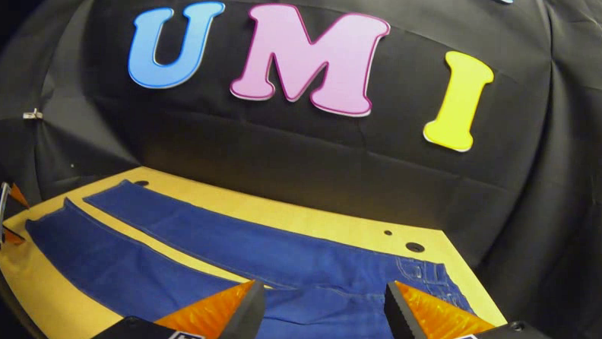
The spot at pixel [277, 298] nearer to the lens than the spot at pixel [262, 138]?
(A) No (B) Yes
B
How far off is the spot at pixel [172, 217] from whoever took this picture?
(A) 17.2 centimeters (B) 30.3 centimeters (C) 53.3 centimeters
C
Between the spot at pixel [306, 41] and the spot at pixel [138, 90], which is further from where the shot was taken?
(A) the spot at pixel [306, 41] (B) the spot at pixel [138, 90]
B
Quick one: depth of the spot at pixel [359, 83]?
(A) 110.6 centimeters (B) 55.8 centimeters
B
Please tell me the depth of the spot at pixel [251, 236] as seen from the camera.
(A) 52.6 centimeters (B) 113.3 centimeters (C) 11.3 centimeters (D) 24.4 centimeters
A
